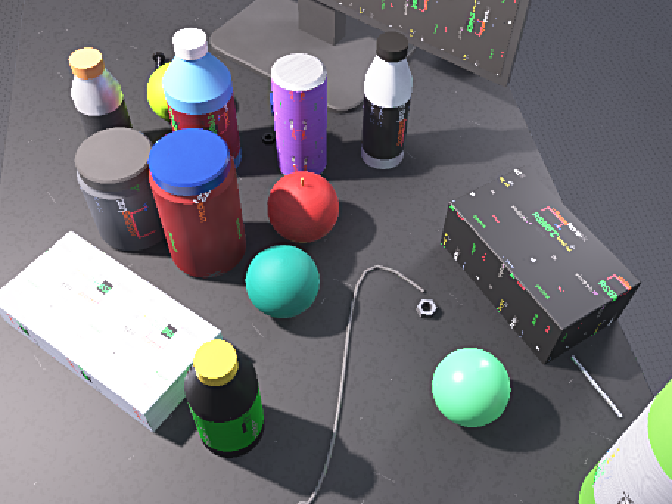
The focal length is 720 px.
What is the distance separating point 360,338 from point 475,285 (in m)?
0.128

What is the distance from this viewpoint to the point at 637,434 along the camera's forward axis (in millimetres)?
472

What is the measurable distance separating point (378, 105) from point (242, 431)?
34.0 centimetres

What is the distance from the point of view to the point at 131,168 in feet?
2.109

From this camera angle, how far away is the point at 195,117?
0.699 meters

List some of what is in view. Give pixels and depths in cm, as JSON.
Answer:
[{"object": "bottle", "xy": [201, 90], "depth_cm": 68.1}, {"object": "box", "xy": [537, 263], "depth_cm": 63.8}, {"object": "jar", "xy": [198, 201], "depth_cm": 60.5}]

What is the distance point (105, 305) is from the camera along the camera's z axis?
63.6 cm

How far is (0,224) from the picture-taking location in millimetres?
736

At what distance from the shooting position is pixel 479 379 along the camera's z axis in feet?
1.881

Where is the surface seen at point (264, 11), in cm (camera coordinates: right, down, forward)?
(-9.2, -31.1, 92.9)

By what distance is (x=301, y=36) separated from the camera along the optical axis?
901 mm

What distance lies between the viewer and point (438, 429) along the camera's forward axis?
0.616m

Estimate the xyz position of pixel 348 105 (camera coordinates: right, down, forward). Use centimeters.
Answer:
(1.5, -16.9, 83.0)
